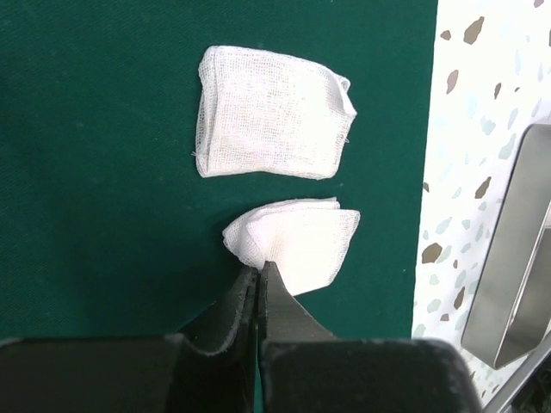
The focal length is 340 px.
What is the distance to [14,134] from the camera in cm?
9.7

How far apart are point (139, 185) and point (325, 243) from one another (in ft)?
0.298

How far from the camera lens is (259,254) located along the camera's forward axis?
14.2 centimetres

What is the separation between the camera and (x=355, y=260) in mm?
190

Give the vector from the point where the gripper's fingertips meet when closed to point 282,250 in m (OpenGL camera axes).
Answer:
(0.009, 0.005, -0.006)

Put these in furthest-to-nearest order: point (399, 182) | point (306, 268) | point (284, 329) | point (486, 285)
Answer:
point (486, 285) > point (399, 182) > point (306, 268) > point (284, 329)

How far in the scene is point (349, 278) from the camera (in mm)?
192

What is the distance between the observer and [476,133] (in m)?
0.217

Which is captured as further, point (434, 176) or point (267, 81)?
point (434, 176)

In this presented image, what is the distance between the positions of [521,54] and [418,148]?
107mm

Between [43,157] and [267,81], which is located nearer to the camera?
[43,157]

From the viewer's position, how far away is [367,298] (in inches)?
8.12

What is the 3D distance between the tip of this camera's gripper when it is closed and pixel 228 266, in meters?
0.015

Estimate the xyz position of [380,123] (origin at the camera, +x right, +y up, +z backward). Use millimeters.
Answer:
(50, 43, -169)

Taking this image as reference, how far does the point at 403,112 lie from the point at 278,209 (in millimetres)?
87

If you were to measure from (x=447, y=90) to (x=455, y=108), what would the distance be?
14mm

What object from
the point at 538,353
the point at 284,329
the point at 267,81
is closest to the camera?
the point at 284,329

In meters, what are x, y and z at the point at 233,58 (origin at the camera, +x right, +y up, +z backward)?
(-0.017, 0.055, -0.122)

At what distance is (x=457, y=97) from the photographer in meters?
0.197

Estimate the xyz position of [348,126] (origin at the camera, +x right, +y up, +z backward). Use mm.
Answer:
(31, 39, -157)

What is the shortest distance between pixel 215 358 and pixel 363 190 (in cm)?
14.6

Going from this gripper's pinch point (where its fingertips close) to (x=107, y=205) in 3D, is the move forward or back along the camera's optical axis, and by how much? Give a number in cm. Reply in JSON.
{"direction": "back", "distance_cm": 3.2}

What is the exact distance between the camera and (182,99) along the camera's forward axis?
11.8cm

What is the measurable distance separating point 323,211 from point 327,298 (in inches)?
2.20

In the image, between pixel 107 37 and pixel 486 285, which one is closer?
pixel 107 37

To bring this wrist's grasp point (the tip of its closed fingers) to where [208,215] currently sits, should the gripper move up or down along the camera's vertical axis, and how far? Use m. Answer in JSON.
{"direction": "up", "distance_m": 0.022}

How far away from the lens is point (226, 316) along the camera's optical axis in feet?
0.283
